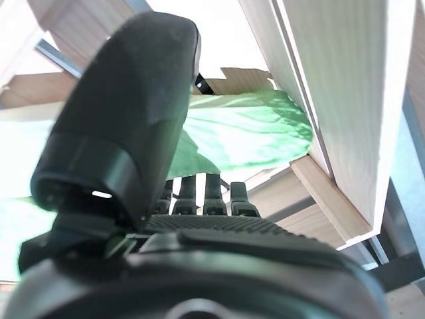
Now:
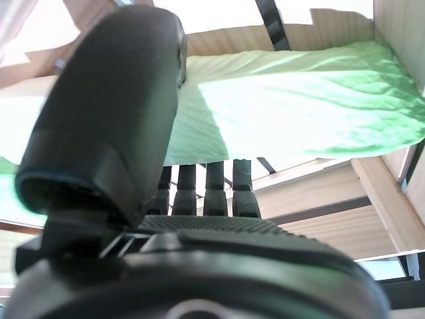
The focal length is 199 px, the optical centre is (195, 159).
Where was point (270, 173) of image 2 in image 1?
[228, 190]
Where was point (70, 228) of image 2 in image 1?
on the gripper
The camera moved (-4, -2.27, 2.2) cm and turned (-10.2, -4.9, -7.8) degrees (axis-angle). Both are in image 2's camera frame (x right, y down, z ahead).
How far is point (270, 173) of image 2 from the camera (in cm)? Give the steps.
Match in image 1: (228, 190)
Lens distortion: small
With the camera's turn undone = (228, 190) rotated by (10.2, 4.9, 7.8) degrees = (243, 160)
Shift in x = 243 − 270 = -27 px
Pixels from centre = 243 − 195 = 48 px
Depth = (focal length × move right − pixels from centre × move ahead) / shift = (199 × (-4) − 48 × 2.2) / (-27) = (-796 − 105.6) / (-27) = -901.6 / (-27) = 33.4 cm
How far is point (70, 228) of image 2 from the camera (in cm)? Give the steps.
Match in image 1: it moves with the camera, so can't triangulate
Depth by eye ≈ 5.2 cm
